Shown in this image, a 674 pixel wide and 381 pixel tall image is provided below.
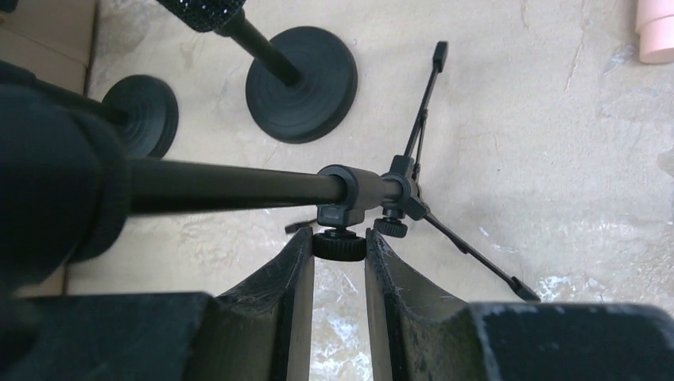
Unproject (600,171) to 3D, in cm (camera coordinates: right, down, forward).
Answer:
(18.2, -1.7, 24.1)

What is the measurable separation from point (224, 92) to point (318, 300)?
0.753 ft

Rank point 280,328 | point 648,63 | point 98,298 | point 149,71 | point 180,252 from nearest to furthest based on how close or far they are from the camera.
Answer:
point 98,298
point 280,328
point 648,63
point 180,252
point 149,71

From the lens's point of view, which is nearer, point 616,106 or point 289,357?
point 289,357

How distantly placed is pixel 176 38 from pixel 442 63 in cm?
30.0

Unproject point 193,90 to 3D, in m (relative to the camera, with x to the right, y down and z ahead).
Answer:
(-0.162, -0.114, 0.370)

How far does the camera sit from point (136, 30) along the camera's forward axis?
410 millimetres

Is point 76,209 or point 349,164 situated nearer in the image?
point 76,209

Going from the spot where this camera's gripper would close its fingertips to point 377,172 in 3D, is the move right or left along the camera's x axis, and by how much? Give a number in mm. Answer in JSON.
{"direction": "right", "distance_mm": 31}

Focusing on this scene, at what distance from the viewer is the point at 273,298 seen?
0.252ft

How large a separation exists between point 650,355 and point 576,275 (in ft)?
0.828

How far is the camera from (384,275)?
0.305 feet

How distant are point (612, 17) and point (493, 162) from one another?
5.28 inches

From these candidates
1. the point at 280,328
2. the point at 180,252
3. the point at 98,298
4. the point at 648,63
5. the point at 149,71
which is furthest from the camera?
the point at 149,71

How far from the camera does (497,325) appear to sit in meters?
0.032

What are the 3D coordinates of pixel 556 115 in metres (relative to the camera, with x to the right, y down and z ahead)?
(0.159, -0.059, 0.254)

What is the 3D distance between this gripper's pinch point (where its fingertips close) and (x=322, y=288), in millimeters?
161

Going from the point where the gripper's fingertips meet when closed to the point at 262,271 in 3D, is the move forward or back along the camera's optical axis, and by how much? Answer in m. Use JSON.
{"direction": "back", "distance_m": 0.051}

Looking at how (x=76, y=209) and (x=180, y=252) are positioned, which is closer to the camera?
(x=76, y=209)

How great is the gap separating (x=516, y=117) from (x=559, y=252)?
0.345ft

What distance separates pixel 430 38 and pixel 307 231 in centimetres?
23.0

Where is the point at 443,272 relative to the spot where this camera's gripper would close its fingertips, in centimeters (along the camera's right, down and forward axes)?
(8.0, 3.4, 12.0)

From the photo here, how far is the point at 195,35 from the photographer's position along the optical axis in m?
0.378

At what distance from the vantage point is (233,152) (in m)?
0.344

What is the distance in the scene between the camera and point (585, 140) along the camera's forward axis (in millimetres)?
246

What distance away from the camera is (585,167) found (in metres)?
0.245

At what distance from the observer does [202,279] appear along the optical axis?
1.113 ft
